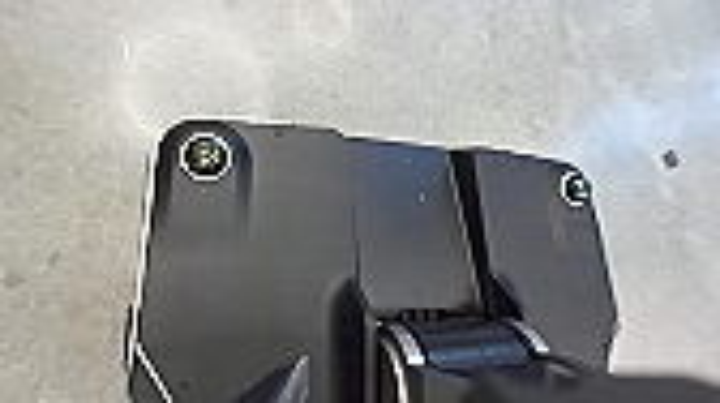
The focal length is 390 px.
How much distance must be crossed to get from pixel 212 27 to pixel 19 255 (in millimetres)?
516

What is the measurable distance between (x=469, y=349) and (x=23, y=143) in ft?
2.47

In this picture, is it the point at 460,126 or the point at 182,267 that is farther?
the point at 460,126

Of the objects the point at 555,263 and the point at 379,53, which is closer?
the point at 555,263

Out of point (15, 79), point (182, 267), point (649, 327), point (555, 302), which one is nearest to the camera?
point (182, 267)

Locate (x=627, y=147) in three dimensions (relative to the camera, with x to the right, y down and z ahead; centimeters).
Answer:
(77.1, -15.5, 112.0)

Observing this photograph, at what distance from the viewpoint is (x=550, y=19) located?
108.8 centimetres

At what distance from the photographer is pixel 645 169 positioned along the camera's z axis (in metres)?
1.13

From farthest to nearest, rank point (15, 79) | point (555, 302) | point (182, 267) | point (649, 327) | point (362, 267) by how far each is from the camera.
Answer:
1. point (649, 327)
2. point (15, 79)
3. point (555, 302)
4. point (362, 267)
5. point (182, 267)

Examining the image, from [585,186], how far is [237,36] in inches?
27.33

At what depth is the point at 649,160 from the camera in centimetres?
114.1

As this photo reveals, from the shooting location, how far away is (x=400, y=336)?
38.4 centimetres

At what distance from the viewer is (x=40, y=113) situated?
2.151 ft

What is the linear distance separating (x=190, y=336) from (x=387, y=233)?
261mm

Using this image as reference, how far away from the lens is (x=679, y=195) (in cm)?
116.6

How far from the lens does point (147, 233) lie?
0.40m

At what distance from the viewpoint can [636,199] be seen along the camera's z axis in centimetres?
110.1

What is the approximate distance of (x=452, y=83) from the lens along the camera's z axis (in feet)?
3.10

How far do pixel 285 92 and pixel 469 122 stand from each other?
0.45 metres

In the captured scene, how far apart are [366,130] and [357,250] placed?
42.7 cm

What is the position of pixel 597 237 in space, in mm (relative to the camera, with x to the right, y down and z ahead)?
(380, 58, 621)

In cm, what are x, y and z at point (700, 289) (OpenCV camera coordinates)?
(99.5, 25.7, 113.5)

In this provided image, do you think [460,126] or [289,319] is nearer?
[289,319]
